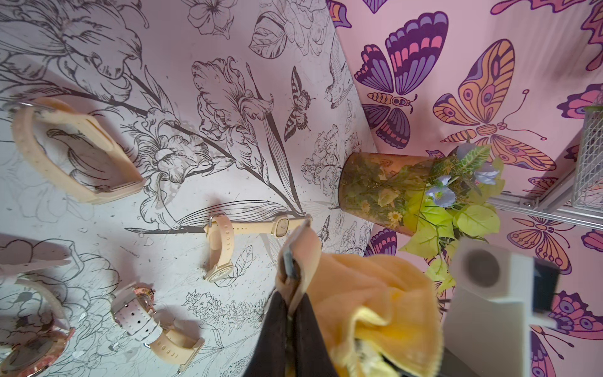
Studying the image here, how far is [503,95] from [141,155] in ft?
1.858

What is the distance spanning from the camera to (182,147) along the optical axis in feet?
0.668

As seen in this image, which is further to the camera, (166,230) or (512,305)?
(166,230)

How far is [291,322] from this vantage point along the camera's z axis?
79 millimetres

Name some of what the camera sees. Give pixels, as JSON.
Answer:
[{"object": "beige watch", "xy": [301, 251]}]

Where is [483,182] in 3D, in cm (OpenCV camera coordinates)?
(29.5, -0.4, 32.3)

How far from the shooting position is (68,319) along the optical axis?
15.2cm

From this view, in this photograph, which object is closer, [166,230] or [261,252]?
[166,230]

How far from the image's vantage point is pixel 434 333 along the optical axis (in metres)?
0.093

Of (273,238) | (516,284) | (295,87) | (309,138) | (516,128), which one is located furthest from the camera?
(516,128)

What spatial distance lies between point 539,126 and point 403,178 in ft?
0.885

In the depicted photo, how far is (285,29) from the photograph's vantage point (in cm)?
27.4

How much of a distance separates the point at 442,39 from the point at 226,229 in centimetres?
42.3

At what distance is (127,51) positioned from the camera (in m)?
0.159

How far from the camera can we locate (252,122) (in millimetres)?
262

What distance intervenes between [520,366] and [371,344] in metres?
0.104

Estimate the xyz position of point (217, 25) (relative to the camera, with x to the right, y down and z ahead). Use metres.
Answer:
(-0.072, -0.146, 0.207)

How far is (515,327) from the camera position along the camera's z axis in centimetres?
12.6
